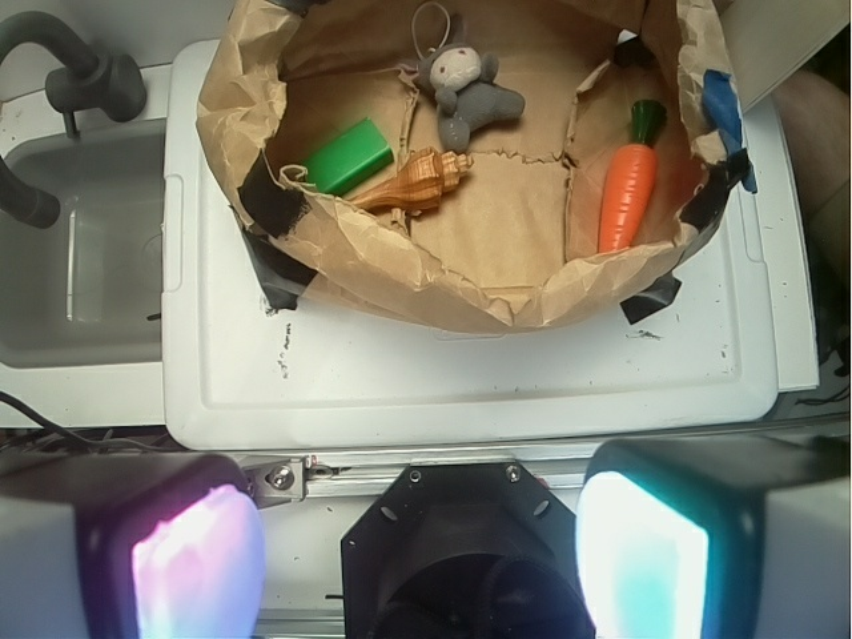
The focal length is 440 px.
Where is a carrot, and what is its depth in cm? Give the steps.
Pixel: (631, 176)
Edge pixels: (609, 171), (654, 184)
Span in the image = √((654 − 609)² + (184 − 171)²) = 47 px
True span ≈ 2.8 cm
Distance = focal length × true span / span in the image = 440 × 2.8 / 47 = 26.2 cm
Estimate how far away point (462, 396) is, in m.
0.280
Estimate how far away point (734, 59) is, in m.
0.284
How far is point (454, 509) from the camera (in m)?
0.248
